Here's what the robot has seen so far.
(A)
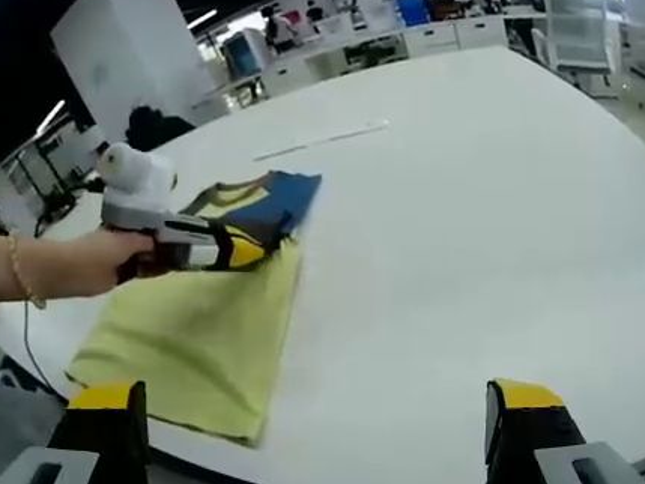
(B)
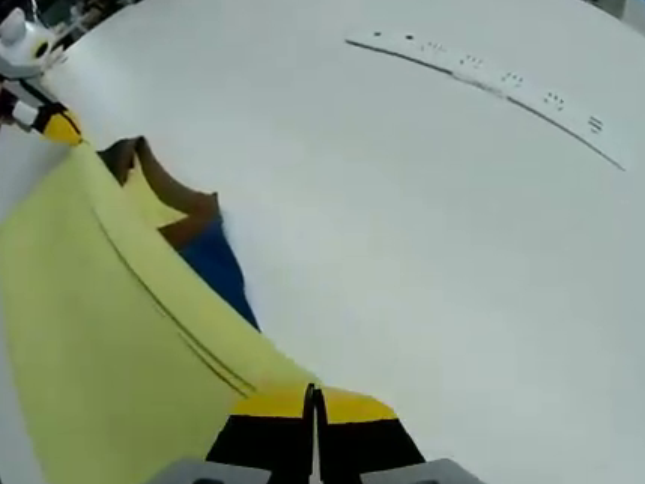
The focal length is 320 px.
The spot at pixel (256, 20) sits 37 centimeters from the camera.
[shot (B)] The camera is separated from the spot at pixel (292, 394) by 9 centimeters.
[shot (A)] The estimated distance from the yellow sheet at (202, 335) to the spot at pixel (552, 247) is 36 centimeters.
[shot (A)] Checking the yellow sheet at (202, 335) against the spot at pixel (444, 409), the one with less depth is the spot at pixel (444, 409).
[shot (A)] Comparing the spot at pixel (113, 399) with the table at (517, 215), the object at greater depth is the table at (517, 215).
